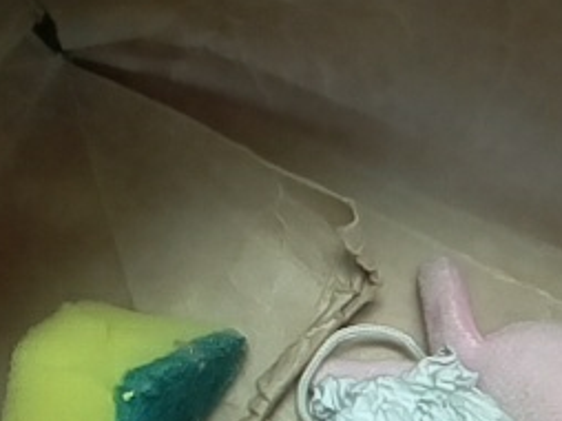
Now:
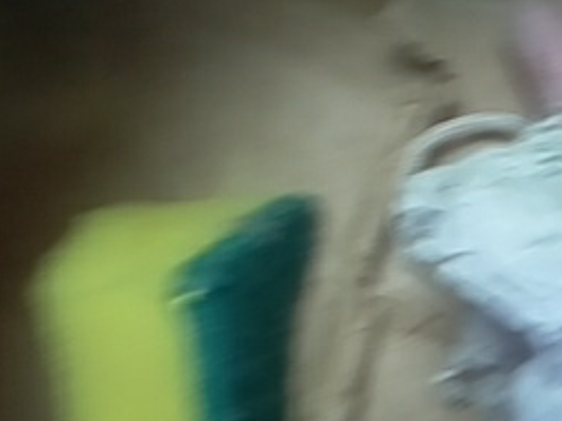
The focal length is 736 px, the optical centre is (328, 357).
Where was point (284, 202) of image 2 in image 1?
[224, 337]
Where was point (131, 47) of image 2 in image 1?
[139, 172]
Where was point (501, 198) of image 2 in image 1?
out of view
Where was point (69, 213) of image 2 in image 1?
[42, 285]
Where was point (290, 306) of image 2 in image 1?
out of view
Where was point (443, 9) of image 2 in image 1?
[389, 231]
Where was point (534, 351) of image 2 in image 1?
out of view
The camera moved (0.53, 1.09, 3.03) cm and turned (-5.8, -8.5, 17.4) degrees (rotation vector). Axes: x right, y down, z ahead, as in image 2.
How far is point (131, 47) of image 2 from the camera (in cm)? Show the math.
Match in image 1: (139, 172)
Lens distortion: small
Without the rotation = (139, 172) rotated by (5.8, 8.5, -17.4) degrees = (190, 148)
Parallax in y = 148 − 47 = 101 px
Pixels from centre = 148 − 357 = -209 px
Depth = (focal length × move down − pixels from centre × move ahead) ÷ parallax = (736 × 1.09 − (-209) × 3.03) ÷ 101 = (802.24 − (-633.27)) ÷ 101 = 1435.51 ÷ 101 = 14.2 cm
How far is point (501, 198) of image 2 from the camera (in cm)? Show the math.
Match in image 1: out of view, so can't triangulate
Estimated depth ≈ 7.8 cm
